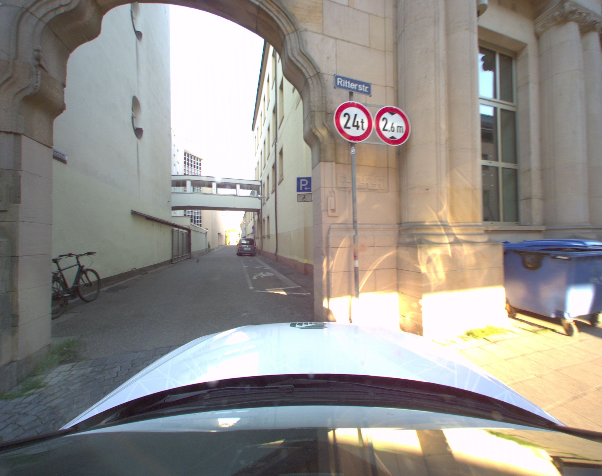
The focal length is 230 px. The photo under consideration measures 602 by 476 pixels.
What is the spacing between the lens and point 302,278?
7.22 metres

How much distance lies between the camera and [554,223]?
4.59 metres

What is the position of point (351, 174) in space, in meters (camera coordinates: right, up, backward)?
(0.72, 0.96, -3.54)

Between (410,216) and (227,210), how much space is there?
21.7m

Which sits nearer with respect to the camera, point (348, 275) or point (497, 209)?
point (348, 275)

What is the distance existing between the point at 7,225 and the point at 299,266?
7.26 meters

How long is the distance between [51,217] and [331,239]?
3.47 meters

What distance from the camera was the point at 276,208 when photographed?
14.1 m

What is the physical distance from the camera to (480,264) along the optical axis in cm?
352

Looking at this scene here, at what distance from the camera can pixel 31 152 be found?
2.43 m

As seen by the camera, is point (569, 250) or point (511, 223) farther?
point (511, 223)

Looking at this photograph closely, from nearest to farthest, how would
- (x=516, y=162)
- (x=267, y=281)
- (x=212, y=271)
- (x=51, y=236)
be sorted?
(x=51, y=236) < (x=516, y=162) < (x=267, y=281) < (x=212, y=271)

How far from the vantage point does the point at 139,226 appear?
8.53 metres

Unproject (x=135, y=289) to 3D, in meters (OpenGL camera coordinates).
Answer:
(-4.41, -1.36, -5.86)

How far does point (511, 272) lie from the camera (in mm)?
3831

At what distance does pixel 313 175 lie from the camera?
12.0 ft

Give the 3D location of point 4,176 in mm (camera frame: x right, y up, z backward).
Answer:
(-3108, 608, -2330)

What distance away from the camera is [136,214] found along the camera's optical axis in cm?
830

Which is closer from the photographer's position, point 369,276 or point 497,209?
point 369,276

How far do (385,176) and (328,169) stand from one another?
3.30 feet

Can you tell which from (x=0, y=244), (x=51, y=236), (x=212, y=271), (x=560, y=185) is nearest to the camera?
(x=0, y=244)

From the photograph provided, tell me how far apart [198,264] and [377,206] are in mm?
11538

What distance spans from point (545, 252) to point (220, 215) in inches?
2608
